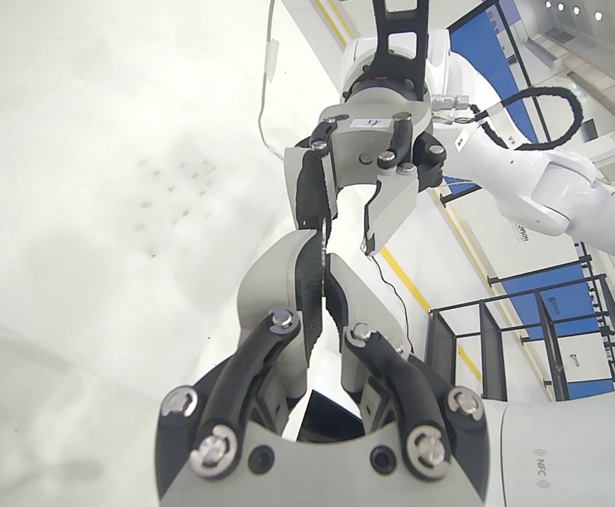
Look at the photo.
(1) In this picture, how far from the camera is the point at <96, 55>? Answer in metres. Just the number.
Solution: 0.252
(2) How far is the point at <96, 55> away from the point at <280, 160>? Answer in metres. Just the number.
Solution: 0.216
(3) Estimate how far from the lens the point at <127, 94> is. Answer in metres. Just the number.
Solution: 0.265
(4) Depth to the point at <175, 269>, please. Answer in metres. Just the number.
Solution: 0.255
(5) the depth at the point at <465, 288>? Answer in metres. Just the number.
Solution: 3.308
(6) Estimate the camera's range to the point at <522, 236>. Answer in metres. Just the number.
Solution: 3.459
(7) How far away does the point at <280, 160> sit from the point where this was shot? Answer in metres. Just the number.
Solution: 0.404
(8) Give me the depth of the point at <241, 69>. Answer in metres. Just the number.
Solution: 0.394
